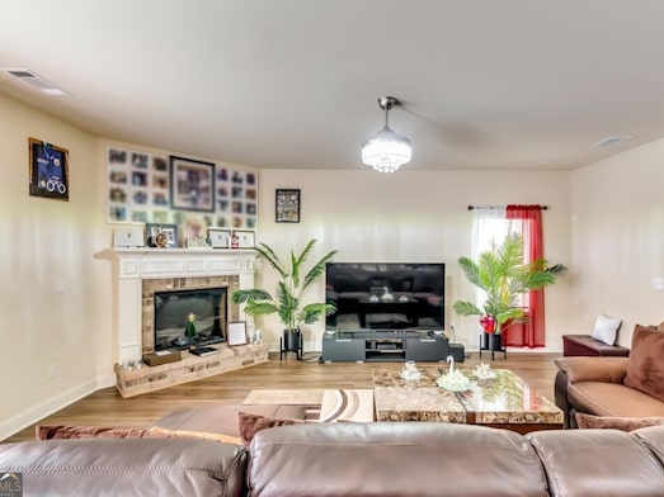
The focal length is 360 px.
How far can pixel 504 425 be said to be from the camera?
2289 mm

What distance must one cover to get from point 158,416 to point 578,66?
4.16 metres

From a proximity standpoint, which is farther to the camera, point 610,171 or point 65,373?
point 610,171

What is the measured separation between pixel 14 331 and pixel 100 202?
1.53 meters

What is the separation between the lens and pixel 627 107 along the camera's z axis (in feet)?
9.09

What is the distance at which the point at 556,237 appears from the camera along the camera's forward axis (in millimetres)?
5077

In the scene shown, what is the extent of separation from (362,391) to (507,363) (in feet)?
7.25

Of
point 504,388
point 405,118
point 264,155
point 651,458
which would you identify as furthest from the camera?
point 264,155

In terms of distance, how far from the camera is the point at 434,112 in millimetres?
3001

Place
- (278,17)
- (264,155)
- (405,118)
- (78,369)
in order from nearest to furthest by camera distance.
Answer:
(278,17), (405,118), (78,369), (264,155)

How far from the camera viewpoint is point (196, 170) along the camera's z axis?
4.79m

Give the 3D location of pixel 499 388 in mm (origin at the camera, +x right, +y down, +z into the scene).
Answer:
(1257, 1049, 2646)

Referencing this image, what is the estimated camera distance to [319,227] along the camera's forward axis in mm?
5332

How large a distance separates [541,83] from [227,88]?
2.20 meters

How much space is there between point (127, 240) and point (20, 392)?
1.64 m

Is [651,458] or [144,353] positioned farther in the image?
[144,353]

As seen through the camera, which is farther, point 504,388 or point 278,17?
point 504,388

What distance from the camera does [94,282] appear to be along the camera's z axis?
13.2 feet

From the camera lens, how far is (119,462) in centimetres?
95

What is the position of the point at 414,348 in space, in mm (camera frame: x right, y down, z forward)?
(1087, 1299, 4687)

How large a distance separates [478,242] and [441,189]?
0.94m

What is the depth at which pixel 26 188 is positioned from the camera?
3244 millimetres

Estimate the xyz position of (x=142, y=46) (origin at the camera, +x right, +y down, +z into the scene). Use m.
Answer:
(-1.06, -1.15, 2.15)
